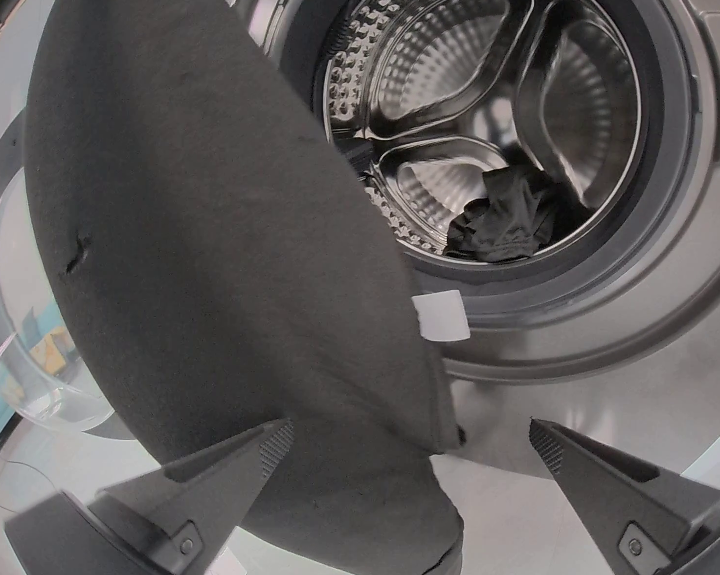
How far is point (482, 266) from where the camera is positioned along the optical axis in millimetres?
238

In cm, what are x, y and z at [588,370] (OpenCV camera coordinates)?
(17.8, 6.7, 14.4)

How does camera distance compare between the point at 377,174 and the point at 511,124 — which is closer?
the point at 511,124

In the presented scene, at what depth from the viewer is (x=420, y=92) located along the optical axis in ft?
1.22

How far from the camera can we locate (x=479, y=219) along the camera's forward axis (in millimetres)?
292

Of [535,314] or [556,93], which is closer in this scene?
[535,314]

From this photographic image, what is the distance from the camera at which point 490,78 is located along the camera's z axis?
280mm

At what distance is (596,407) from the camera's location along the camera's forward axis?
0.15 metres

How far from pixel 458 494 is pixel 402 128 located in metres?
0.64

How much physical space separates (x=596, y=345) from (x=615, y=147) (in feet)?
1.12

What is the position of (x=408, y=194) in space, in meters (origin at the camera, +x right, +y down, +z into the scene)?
(0.095, -0.193, 0.498)

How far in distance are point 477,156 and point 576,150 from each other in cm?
16.2

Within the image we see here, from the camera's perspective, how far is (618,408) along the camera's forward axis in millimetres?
136

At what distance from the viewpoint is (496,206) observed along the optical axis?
0.843 feet

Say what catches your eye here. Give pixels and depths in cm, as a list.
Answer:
- drum (483, 67): 28.0 cm

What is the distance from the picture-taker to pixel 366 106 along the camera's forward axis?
1.447 ft

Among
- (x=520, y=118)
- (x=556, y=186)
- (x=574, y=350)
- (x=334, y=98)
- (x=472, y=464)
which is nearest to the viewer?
(x=574, y=350)

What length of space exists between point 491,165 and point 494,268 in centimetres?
23.6
